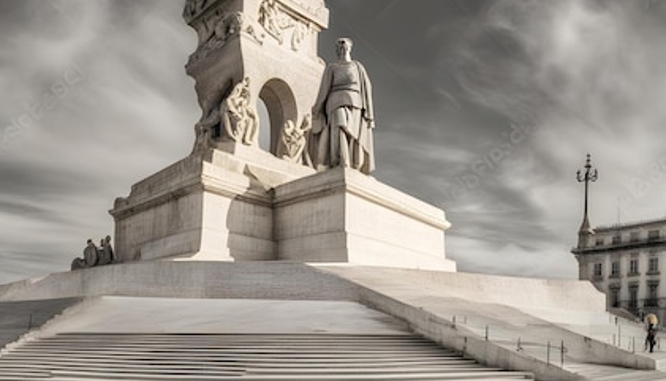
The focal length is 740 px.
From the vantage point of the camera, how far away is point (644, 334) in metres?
23.4

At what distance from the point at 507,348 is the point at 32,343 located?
9.37 meters

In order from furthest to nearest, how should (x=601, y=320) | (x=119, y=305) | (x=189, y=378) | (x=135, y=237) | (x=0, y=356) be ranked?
(x=135, y=237)
(x=601, y=320)
(x=119, y=305)
(x=0, y=356)
(x=189, y=378)

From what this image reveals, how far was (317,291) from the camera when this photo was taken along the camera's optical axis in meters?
18.1

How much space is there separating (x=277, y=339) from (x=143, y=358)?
2.45 m

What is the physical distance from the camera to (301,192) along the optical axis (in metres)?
24.9

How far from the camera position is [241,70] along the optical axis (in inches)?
1151

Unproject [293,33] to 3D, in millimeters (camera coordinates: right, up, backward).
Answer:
(-1738, 6878, -32347)

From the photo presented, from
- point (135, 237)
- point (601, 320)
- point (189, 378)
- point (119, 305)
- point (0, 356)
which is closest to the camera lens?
point (189, 378)

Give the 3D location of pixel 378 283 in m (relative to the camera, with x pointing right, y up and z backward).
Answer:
(1.11, -2.27, -17.87)

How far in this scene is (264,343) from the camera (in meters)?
13.6

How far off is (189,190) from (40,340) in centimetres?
1009

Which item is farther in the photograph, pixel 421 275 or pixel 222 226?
pixel 222 226

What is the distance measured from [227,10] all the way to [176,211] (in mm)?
10006

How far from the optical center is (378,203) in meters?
24.9

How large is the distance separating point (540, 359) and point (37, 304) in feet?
40.8

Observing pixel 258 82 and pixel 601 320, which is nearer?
pixel 601 320

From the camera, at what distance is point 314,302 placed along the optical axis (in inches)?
664

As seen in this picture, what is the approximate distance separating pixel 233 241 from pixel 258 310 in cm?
931

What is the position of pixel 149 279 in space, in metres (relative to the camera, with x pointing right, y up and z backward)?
(-4.74, -2.29, -19.12)

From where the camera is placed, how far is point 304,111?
105ft

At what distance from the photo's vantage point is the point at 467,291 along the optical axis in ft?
65.1

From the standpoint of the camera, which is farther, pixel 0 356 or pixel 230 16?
pixel 230 16
